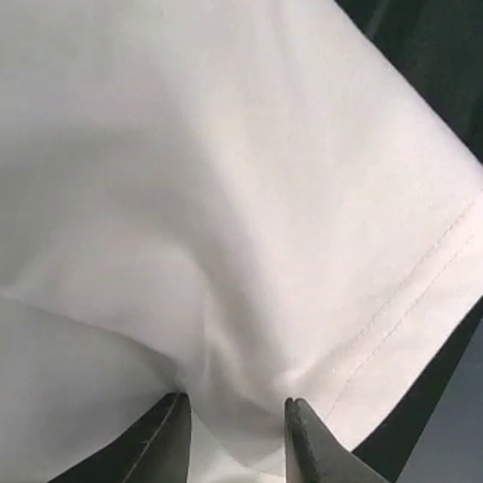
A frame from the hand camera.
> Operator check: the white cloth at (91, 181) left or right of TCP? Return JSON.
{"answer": "left"}
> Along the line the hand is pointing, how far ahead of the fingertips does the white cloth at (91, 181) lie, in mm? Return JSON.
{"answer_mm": 21}
